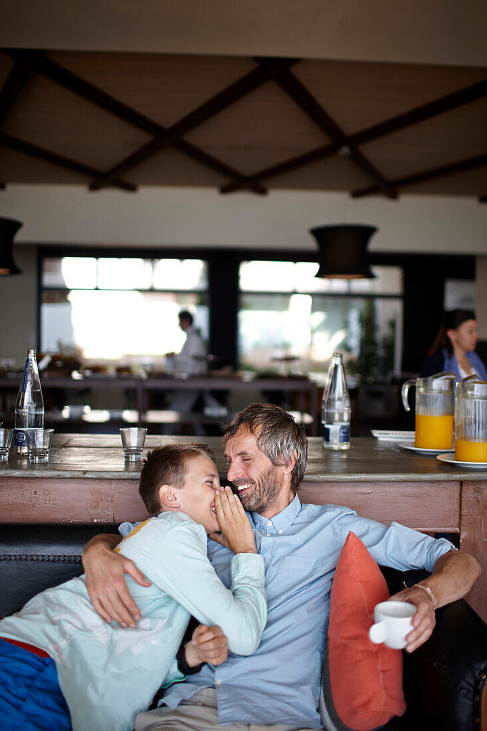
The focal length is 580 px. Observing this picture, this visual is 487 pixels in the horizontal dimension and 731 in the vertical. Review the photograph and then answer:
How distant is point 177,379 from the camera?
5594 mm

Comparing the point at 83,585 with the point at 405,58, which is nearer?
the point at 83,585

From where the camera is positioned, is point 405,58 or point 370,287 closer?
point 405,58

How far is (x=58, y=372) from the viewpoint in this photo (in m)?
5.68

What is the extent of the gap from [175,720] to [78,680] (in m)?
0.23

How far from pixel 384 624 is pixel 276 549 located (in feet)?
1.62

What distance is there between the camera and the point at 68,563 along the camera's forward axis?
160cm

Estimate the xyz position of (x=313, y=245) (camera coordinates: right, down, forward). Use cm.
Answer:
(91, -155, 752)

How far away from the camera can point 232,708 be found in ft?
4.23

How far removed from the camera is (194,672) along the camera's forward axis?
136cm

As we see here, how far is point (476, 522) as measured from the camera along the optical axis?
71.4 inches

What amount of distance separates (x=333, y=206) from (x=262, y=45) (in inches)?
167

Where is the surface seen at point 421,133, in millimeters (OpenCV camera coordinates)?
(1591, -2075, 5199)

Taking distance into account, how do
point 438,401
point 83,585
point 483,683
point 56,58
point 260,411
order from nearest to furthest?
point 483,683
point 83,585
point 260,411
point 438,401
point 56,58

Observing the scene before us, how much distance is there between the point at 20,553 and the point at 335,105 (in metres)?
4.24

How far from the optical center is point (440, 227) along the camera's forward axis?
7.71m

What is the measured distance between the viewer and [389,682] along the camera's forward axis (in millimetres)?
1236

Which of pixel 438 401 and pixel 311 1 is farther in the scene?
pixel 311 1

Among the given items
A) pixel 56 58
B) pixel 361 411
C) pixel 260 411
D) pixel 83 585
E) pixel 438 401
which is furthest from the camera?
pixel 361 411

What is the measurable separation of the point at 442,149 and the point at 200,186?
117 inches

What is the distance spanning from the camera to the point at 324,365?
29.1ft

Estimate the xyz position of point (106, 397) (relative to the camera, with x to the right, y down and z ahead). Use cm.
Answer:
(-207, 49, 880)

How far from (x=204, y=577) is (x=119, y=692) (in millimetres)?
304
